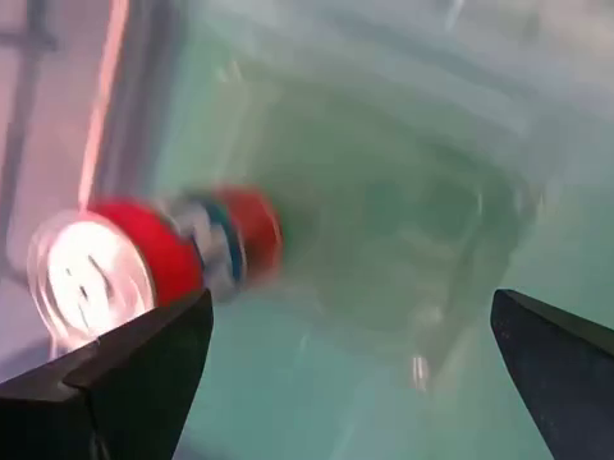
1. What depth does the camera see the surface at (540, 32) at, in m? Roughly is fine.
0.19 m
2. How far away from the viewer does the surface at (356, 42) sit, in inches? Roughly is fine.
8 in
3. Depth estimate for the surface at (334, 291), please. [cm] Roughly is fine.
25 cm
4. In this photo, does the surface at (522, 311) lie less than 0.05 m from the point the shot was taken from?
no
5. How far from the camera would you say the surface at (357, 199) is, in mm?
232 mm
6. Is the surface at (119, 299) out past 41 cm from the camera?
no
